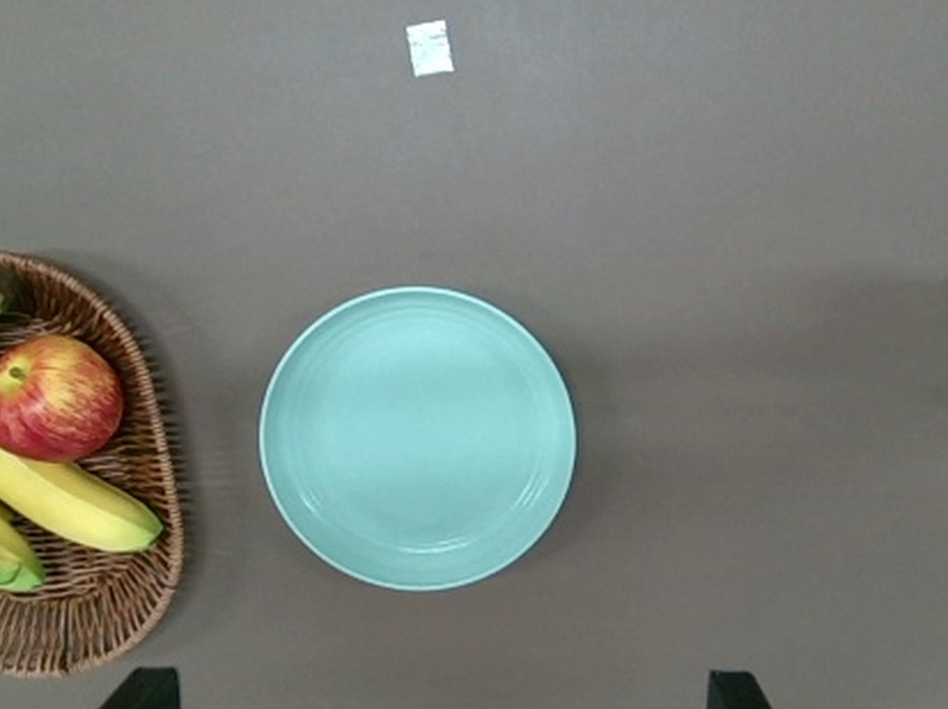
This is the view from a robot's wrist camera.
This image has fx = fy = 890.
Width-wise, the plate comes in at 0.198 meters.
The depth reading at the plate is 0.580 meters.
